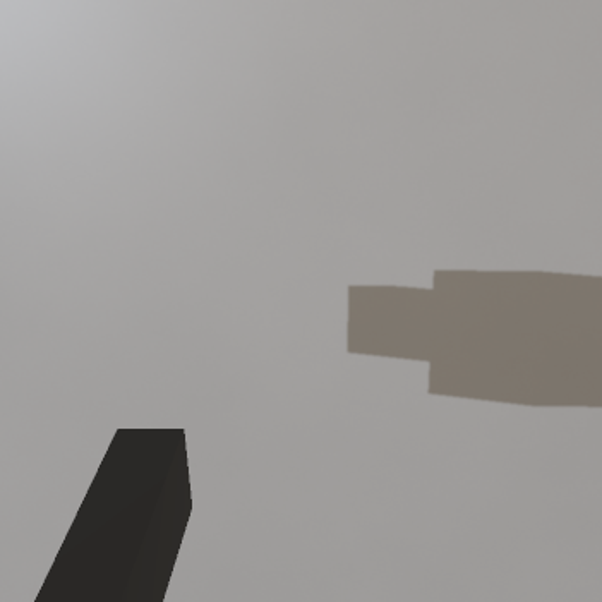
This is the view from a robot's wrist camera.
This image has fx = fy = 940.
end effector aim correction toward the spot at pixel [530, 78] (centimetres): right: 2.4, then up: 4.8
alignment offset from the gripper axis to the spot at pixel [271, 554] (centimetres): left: 3.0, then down: 6.2
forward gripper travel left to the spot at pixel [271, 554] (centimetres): 4.9
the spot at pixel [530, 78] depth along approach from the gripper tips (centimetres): 5.4
